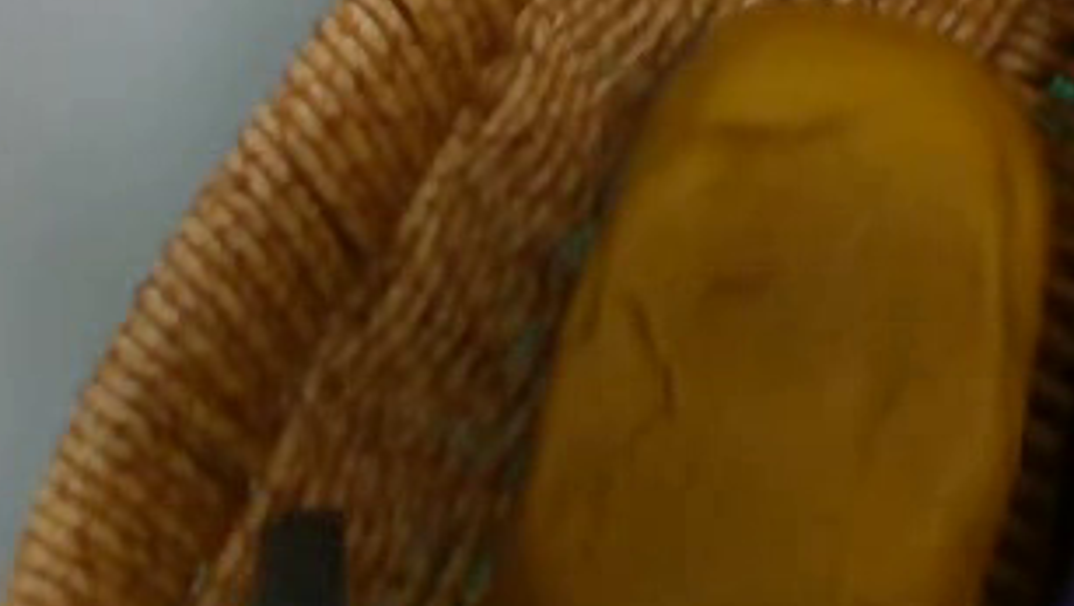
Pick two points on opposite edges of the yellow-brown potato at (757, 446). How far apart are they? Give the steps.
Actual size ≈ 4.7 cm
Edges: (545, 391), (1005, 510)
Apparent size = √((1005 - 545)² + (510 - 391)²) = 475 px
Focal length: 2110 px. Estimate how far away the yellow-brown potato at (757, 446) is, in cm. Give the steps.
Distance from the camera = focal length · actual size / apparent size = 2110 · 4.7 / 475 = 20.9 cm
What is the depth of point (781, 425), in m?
0.210
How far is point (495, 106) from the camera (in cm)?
23.7
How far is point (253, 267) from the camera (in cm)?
21.9
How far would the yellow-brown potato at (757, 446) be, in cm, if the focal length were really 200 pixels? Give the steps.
Distance from the camera = focal length · actual size / apparent size = 200 · 4.7 / 475 = 2.0 cm
